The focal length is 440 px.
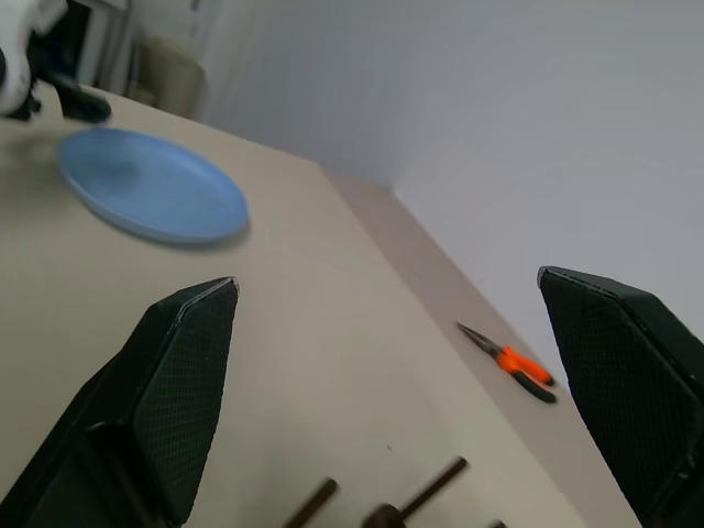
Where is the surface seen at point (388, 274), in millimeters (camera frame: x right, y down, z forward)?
(59, 14, 608)

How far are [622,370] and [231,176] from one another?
0.588 metres

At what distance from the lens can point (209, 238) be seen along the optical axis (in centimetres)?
43.5

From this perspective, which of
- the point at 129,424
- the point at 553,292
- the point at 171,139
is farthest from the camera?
the point at 171,139

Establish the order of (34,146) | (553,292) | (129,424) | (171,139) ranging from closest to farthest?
(129,424) < (553,292) < (34,146) < (171,139)

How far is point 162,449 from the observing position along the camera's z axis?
6.3 cm

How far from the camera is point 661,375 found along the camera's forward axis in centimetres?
6.4

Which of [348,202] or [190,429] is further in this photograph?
[348,202]

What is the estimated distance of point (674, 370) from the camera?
2.44 inches

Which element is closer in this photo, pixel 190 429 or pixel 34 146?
pixel 190 429

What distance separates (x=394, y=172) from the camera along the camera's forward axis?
87.4cm

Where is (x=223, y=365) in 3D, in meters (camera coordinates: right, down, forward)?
(-0.026, 0.021, 0.092)

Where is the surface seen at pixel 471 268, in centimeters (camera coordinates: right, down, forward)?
(21.1, 0.7, 73.4)

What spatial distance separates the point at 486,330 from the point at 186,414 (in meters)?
0.594

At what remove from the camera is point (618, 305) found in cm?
7.4

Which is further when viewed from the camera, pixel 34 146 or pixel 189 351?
pixel 34 146

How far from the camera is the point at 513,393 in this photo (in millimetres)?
514

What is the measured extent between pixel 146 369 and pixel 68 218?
369mm

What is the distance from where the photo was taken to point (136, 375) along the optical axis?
0.062m

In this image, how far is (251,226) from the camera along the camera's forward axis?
1.708 feet

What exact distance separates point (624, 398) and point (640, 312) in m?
0.015

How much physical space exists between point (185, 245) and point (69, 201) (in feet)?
0.341

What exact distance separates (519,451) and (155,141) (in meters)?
0.534
